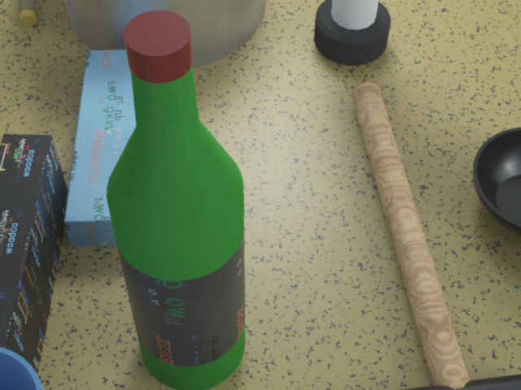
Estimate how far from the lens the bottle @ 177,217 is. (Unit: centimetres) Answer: Maybe 44.3 cm.
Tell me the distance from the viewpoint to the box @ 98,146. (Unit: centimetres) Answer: Around 68.8 cm.
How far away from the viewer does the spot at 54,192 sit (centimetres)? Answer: It's roughly 64.3 cm from the lens.
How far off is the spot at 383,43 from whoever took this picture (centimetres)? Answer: It's 78.5 cm away.
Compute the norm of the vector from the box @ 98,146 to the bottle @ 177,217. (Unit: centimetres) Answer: It comes to 26.5 cm.
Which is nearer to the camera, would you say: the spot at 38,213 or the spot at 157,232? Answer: The spot at 157,232 is in front.
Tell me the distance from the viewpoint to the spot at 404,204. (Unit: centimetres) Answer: Roughly 66.8 cm.
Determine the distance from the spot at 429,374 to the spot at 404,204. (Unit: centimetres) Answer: About 13.4 cm, straight-line.
